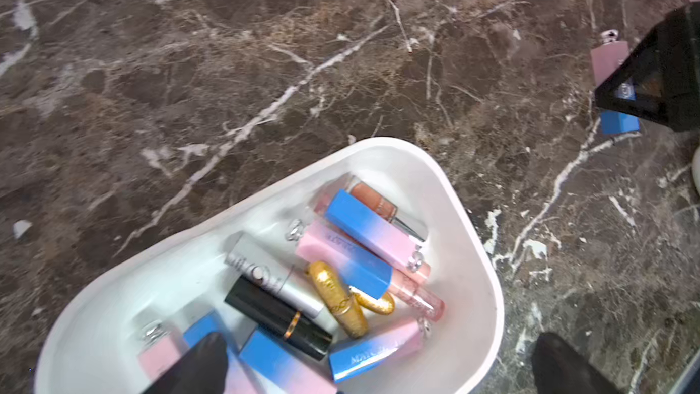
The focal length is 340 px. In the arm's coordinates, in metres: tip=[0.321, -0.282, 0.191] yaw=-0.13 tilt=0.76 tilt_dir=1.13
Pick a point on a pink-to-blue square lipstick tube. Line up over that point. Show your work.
Pink-to-blue square lipstick tube: pixel (356, 356)
Where the gripper would land: (322, 292)
Offset right in the picture ~ 0.029 m
Offset up in the picture ~ -0.045 m
Picture right, in the arm's axes = (cos(yaw), sin(yaw)) = (cos(-0.13), sin(-0.13)) = (0.992, -0.130)
Picture up, in the arm's axes = (-sin(yaw), cos(yaw)) = (0.130, 0.992)
Move = offset right * picture right + offset up * picture up = 0.029 * (0.992, -0.130) + (-0.045) * (0.130, 0.992) = (0.023, -0.048) m
New position = tip + move = (0.321, -0.282) + (0.023, -0.048) = (0.344, -0.330) m
Length of the move = sqrt(0.023**2 + (-0.048)**2) = 0.053 m
Already lined up (within 0.02 m)? 0.053 >= 0.02, so no
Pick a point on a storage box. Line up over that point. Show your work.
Storage box: pixel (175, 280)
Where the gripper would land: (322, 292)
Offset right in the picture ~ -0.097 m
Offset up in the picture ~ 0.006 m
Picture right, in the arm's axes = (cos(yaw), sin(yaw)) = (cos(-0.13), sin(-0.13)) = (0.992, -0.130)
Picture up, in the arm's axes = (-sin(yaw), cos(yaw)) = (0.130, 0.992)
Move = offset right * picture right + offset up * picture up = -0.097 * (0.992, -0.130) + 0.006 * (0.130, 0.992) = (-0.095, 0.019) m
New position = tip + move = (0.321, -0.282) + (-0.095, 0.019) = (0.226, -0.263) m
Length of the move = sqrt((-0.095)**2 + 0.019**2) = 0.097 m
Already lined up (within 0.02 m)? 0.097 >= 0.02, so no
